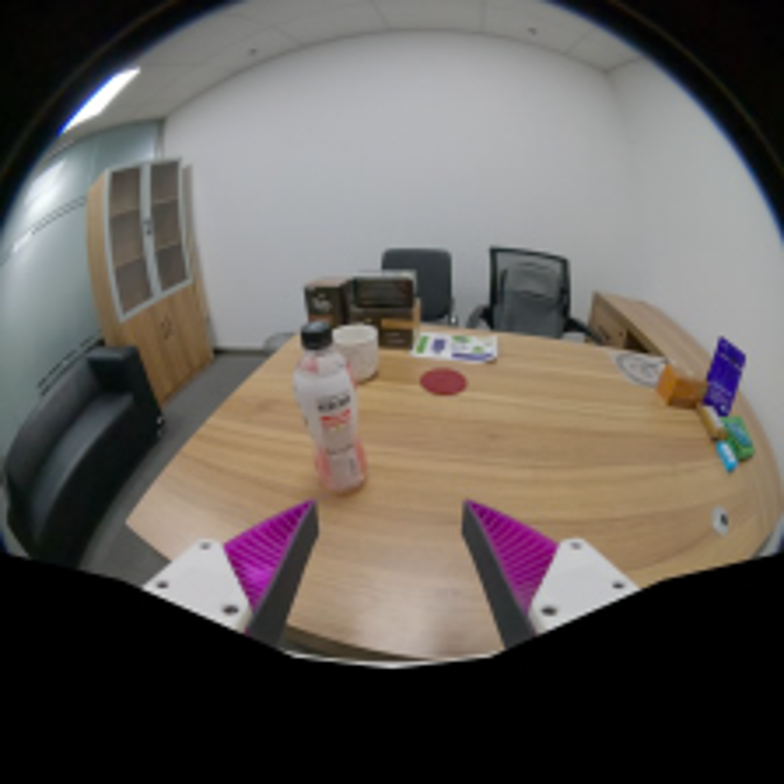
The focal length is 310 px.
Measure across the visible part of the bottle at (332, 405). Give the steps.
Physical size ≈ 5.3 cm
Endpoints: (304, 414), (354, 399)
Apparent size = √((354 - 304)² + (414 - 399)²) = 52 px
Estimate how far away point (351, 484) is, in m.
0.36
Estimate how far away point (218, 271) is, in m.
2.02
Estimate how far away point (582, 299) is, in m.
1.63
